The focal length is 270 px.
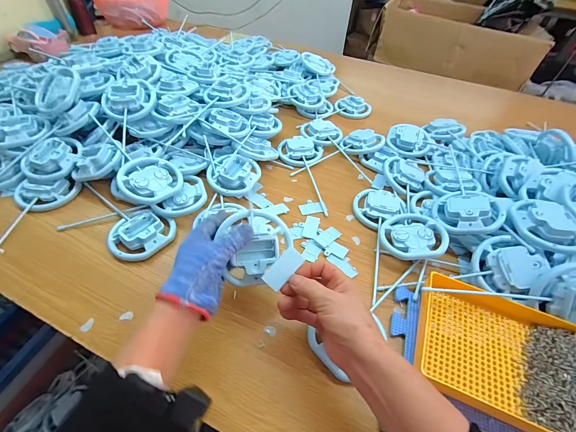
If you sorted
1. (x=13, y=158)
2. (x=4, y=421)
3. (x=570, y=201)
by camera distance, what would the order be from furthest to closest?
(x=4, y=421)
(x=13, y=158)
(x=570, y=201)

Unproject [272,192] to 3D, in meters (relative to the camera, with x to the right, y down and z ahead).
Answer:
(-0.033, -0.049, 0.572)

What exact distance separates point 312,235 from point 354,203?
0.397ft

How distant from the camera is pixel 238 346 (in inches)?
14.39

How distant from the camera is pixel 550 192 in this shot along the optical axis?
47.0 centimetres

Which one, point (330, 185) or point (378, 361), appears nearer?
point (378, 361)

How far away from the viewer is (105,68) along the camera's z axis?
2.164 feet

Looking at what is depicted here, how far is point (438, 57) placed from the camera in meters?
1.438

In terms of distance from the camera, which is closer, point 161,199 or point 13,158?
point 161,199

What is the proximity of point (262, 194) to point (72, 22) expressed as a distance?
1.348 m

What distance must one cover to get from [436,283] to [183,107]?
1.921 ft

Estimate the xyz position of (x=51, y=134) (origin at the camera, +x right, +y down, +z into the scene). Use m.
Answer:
(-0.485, -0.167, 0.563)

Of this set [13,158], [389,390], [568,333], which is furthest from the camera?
[13,158]

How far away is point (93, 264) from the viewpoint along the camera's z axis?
1.454 ft

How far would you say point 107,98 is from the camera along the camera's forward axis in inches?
22.50

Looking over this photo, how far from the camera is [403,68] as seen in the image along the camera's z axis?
5.215 feet

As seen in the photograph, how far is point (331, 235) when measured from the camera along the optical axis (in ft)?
1.625

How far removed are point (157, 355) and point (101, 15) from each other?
5.798ft

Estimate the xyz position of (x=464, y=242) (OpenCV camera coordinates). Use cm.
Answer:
(31.3, 4.7, 48.7)

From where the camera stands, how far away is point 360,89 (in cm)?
175.3

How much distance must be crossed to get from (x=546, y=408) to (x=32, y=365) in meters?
0.990

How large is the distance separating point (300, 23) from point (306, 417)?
2.315 metres

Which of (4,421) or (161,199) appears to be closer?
(161,199)
